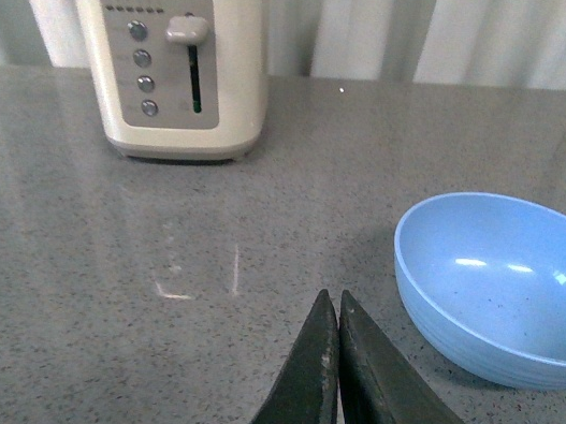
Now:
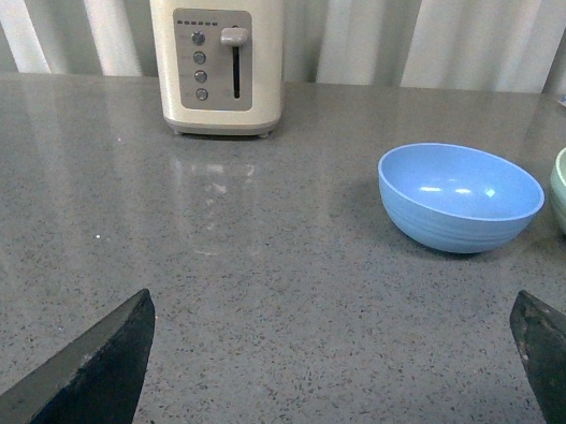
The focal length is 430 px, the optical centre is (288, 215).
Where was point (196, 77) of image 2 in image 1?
[139, 85]
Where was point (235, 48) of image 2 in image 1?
[191, 46]
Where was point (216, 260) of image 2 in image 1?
[141, 397]
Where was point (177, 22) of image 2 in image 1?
[107, 7]
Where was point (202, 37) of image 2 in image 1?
[143, 29]
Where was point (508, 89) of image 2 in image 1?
[544, 86]
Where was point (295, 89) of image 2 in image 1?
[285, 86]
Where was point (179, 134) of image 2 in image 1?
[126, 157]
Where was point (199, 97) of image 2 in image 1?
[146, 111]
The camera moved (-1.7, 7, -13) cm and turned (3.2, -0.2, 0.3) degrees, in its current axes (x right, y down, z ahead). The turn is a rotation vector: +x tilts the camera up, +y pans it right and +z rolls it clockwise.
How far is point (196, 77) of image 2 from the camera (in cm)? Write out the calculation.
Same point in image 1: (139, 85)
Lens distortion: small
Corrected for the turn = (139, 85) rotated by (-3.2, 0.2, -0.3) degrees = (142, 112)
Shift in x = 142 − 196 = -54 px
Pixels from centre = 142 − 288 = -146 px
Depth = (focal length × move right − pixels from centre × move ahead) ÷ shift = (430 × (-1.7) − (-146) × (-13)) ÷ (-54) = (-731 − 1898) ÷ (-54) = -2629 ÷ (-54) = 48.7 cm
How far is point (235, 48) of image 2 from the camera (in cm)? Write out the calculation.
Same point in image 1: (191, 46)
Lens distortion: small
Corrected for the turn = (191, 46) rotated by (-3.2, 0.2, -0.3) degrees = (194, 74)
Shift in x = 194 − 235 = -41 px
Pixels from centre = 194 − 288 = -94 px
Depth = (focal length × move right − pixels from centre × move ahead) ÷ shift = (430 × (-1.7) − (-94) × (-13)) ÷ (-41) = (-731 − 1222) ÷ (-41) = -1953 ÷ (-41) = 47.6 cm
